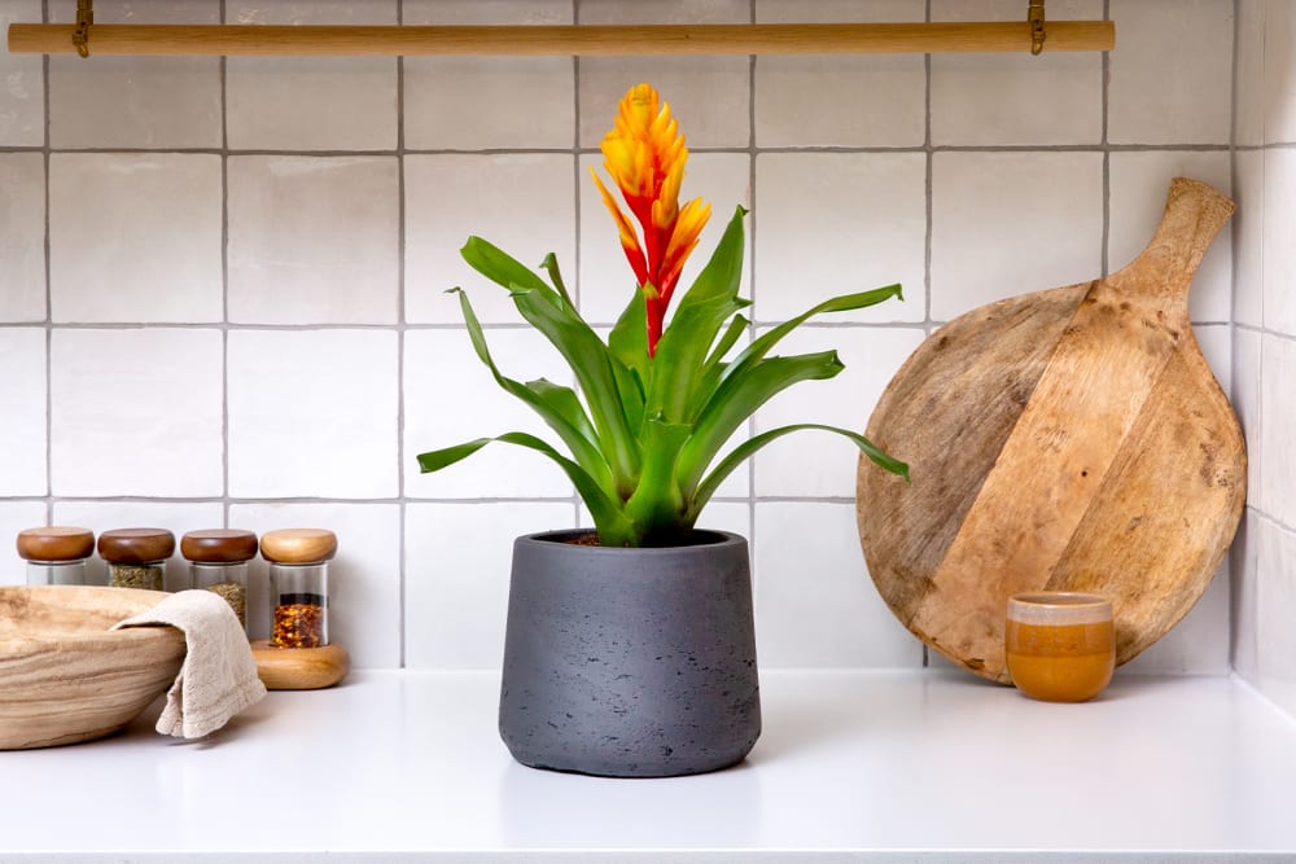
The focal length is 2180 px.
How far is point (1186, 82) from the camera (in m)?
1.616
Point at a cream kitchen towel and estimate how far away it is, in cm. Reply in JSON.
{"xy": [204, 663], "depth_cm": 142.4}
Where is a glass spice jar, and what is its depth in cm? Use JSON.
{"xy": [298, 584], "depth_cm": 160.3}
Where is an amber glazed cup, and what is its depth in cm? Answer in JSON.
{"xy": [1060, 645], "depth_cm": 150.6}
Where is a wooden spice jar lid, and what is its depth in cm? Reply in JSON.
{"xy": [56, 543], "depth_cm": 156.6}
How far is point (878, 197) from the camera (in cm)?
162.7
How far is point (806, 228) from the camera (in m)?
1.629
